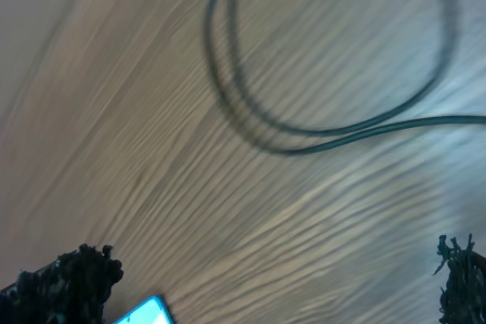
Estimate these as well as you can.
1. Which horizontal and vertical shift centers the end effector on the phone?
134 mm left, 230 mm down
